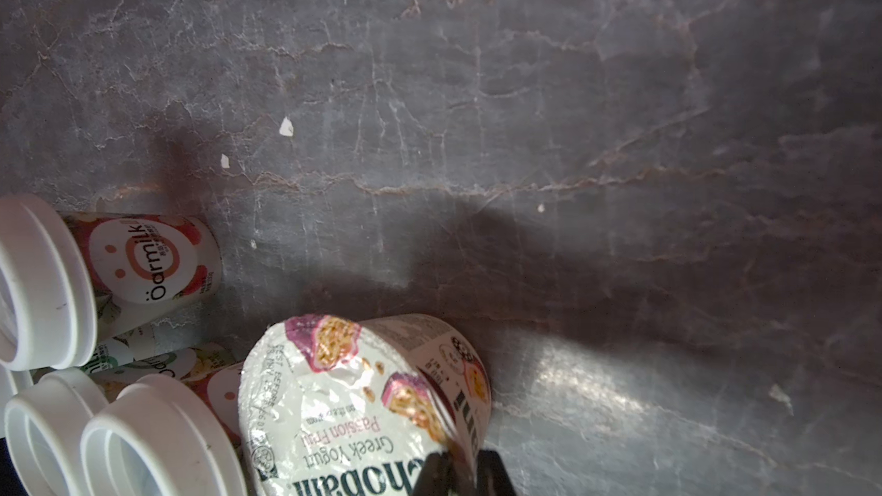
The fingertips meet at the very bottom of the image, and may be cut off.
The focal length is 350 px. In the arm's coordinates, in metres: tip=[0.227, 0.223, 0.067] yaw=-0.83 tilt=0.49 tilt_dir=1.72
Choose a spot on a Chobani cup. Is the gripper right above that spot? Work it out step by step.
Chobani cup: at (362, 395)
Spot straight below the gripper: (460, 474)
Error right in the picture ≈ -0.031 m
Error up in the picture ≈ 0.015 m
Picture right, in the arm's axes = (cos(yaw), sin(yaw)) = (cos(-0.83), sin(-0.83)) = (0.675, -0.738)
Picture up, in the arm's axes = (-sin(yaw), cos(yaw)) = (0.738, 0.675)
Move = error right × picture right + error up × picture up = -0.031 × (0.675, -0.738) + 0.015 × (0.738, 0.675) = (-0.010, 0.033) m
Target = tip + move = (0.227, 0.223) + (-0.010, 0.033) = (0.217, 0.256) m
Distance to move = √((-0.010)² + 0.033²) = 0.034 m
Lined up (within 0.02 m)? 0.034 ≥ 0.02, so no
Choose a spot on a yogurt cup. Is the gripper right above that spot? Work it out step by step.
Yogurt cup: at (48, 413)
Spot straight below the gripper: (460, 474)
Error right in the picture ≈ -0.176 m
Error up in the picture ≈ -0.014 m (as if seen from straight overhead; perspective puts the point's pixel above the landing spot)
Picture right, in the arm's axes = (cos(yaw), sin(yaw)) = (cos(-0.83), sin(-0.83)) = (0.675, -0.738)
Picture up, in the arm's axes = (-sin(yaw), cos(yaw)) = (0.738, 0.675)
Move = error right × picture right + error up × picture up = -0.176 × (0.675, -0.738) + (-0.014) × (0.738, 0.675) = (-0.129, 0.120) m
Target = tip + move = (0.227, 0.223) + (-0.129, 0.120) = (0.098, 0.343) m
Distance to move = √((-0.129)² + 0.120²) = 0.176 m
Lined up (within 0.02 m)? 0.176 ≥ 0.02, so no
